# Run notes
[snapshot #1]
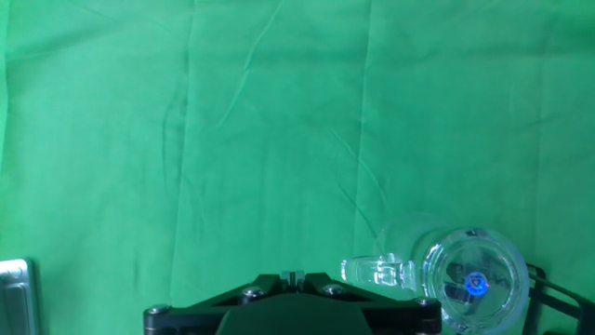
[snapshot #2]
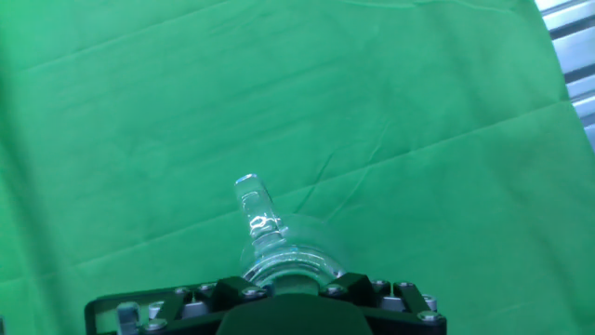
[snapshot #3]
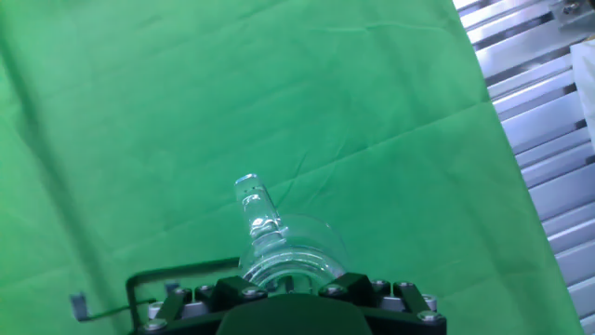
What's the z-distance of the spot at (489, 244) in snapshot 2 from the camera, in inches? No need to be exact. 14 inches
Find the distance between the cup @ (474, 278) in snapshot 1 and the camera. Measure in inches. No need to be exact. 11 inches
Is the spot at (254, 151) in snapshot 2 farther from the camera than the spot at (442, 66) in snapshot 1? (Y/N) N
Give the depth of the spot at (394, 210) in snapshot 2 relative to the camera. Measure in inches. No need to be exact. 14 inches
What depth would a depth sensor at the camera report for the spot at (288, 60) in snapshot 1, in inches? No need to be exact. 17 inches
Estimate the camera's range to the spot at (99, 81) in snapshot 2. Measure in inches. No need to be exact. 15 inches
